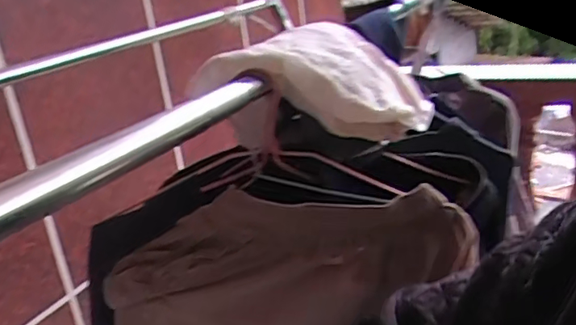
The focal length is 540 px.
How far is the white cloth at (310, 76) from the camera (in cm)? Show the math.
Opposite edges: (185, 91), (413, 80)
Real size ≈ 24.9 cm
Size in pixels = √((413 − 185)² + (91 − 80)²) = 228 px
Distance = focal length × real size / size in pixels = 540 × 24.9 / 228 = 59.0 cm
